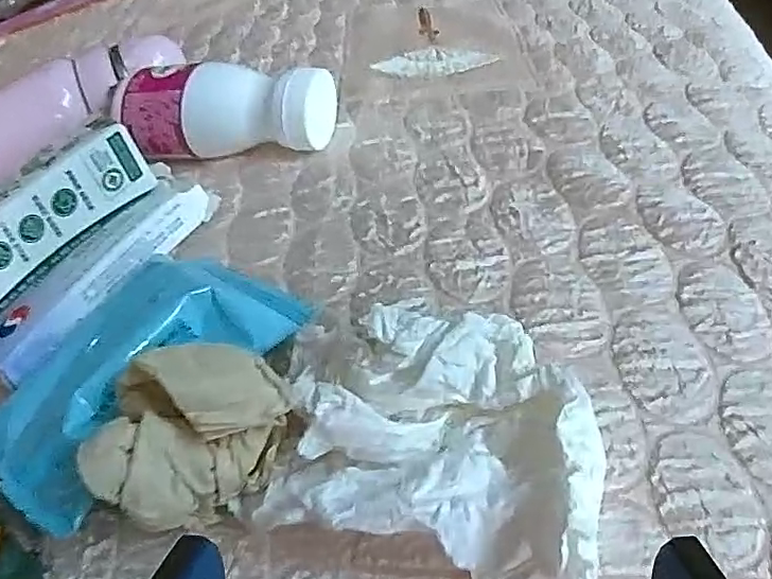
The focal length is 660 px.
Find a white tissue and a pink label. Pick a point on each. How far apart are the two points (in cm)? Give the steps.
White tissue: pixel (436, 424), depth: about 17.3 cm
Pink label: pixel (154, 93), depth: about 27.2 cm
Difference across the image: about 19.8 cm
Depth difference = 27.2 - 17.3 = 9.9 cm
Distance = sqrt(difference across the image^2 + depth difference^2) = sqrt(19.8^2 + 9.9^2) = 22.1 cm
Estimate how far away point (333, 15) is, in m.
0.400
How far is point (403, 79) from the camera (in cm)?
32.6
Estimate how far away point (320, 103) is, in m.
0.279
